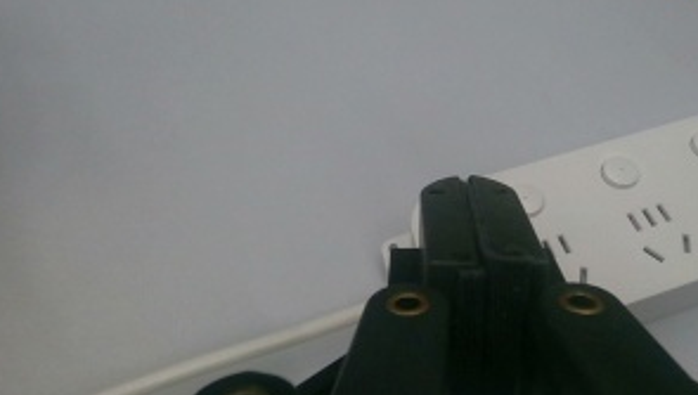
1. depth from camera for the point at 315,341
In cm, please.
Maybe 21 cm.
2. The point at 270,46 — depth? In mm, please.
It's roughly 315 mm from the lens.
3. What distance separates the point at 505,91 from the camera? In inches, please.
Roughly 11 in from the viewpoint.
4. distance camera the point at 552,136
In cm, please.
I'd say 25 cm.
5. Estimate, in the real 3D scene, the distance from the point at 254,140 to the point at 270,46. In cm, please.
7 cm or so.
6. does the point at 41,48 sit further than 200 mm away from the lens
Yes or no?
Yes
